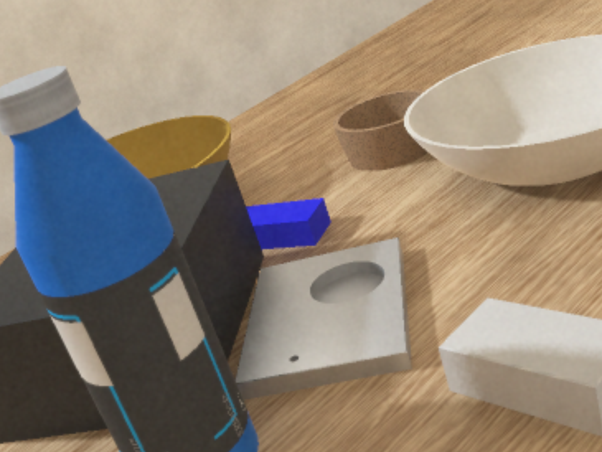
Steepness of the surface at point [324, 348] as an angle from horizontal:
0 deg
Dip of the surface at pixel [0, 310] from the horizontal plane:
0 deg
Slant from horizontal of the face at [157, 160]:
49 deg
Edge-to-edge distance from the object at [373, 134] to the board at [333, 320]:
12.0 centimetres
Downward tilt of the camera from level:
24 deg
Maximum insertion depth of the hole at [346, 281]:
0.8 centimetres
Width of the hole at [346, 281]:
4.1 centimetres
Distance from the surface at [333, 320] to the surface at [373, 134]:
19.5 centimetres
